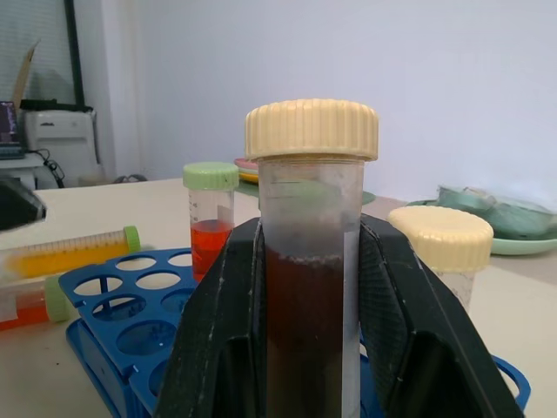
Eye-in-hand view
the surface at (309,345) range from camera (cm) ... 8.1
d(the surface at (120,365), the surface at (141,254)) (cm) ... 12.4
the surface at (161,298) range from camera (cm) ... 20.2
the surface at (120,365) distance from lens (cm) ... 14.6
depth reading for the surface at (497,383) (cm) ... 5.3
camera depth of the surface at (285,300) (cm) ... 8.1
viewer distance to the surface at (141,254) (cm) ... 26.1
